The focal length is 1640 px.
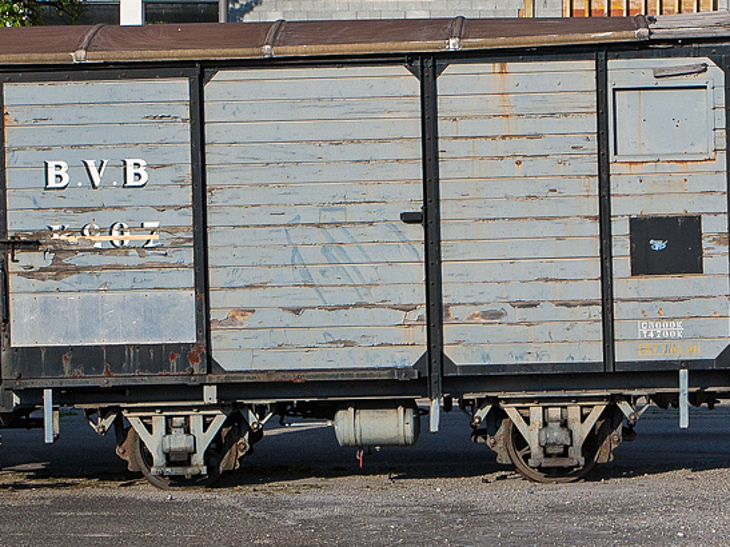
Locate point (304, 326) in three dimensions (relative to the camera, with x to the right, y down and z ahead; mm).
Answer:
(-442, 386, 12093)

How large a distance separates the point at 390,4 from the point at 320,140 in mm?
25837

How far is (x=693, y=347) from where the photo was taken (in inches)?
471

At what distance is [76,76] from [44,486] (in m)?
3.21

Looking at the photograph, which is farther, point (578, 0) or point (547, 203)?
point (578, 0)

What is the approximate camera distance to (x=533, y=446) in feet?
40.4

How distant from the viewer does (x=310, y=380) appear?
1211 cm

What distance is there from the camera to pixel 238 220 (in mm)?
12095

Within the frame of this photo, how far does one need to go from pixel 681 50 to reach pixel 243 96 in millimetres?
3180

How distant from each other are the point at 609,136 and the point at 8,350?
184 inches

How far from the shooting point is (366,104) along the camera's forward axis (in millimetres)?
11982

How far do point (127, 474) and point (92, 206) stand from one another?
2392 millimetres

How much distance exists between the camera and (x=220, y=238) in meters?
12.1

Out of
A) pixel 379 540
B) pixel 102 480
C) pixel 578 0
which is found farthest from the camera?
pixel 578 0

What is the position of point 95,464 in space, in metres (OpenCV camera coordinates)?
(-2.24, 1.59, 13.69)

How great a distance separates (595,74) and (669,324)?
1.89 meters

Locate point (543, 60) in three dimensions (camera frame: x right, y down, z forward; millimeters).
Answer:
(1294, -1543, 11883)

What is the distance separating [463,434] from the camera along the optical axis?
1485 centimetres

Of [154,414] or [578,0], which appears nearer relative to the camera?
[154,414]

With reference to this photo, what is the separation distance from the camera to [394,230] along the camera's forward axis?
12014 millimetres

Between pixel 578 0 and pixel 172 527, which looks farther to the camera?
pixel 578 0

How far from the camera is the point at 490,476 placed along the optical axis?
12.8 meters

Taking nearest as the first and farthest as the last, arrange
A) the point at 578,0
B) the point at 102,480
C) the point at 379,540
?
the point at 379,540
the point at 102,480
the point at 578,0
